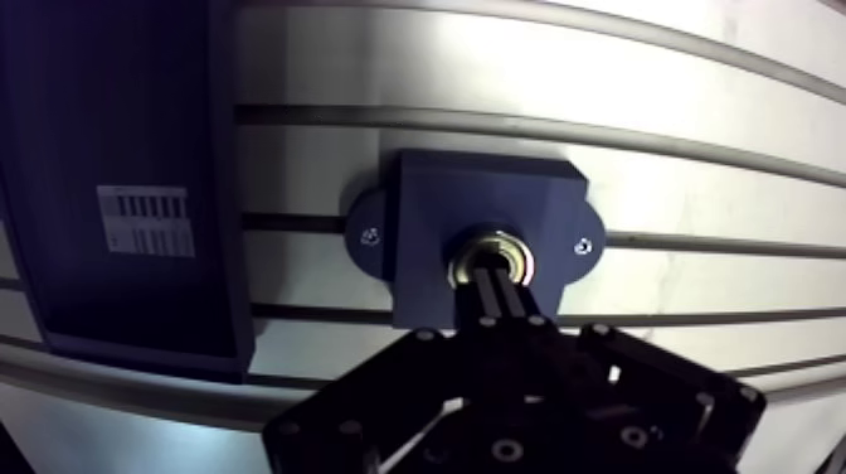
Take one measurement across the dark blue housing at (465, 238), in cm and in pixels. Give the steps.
True span ~ 11.8 cm
Opposite edges: (345, 238), (606, 238)
Span in pixels = 606 - 345 = 261 px
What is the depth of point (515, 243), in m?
0.186
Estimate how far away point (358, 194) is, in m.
0.208
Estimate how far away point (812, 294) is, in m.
0.243
